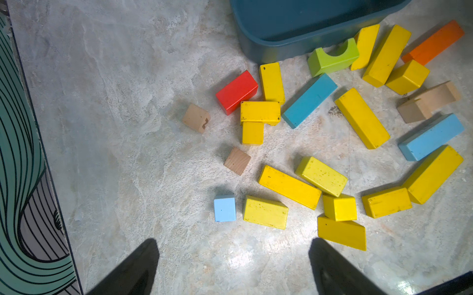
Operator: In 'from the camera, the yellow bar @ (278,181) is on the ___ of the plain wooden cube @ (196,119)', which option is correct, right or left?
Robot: right
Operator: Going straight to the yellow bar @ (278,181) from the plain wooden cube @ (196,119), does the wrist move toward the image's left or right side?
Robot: right
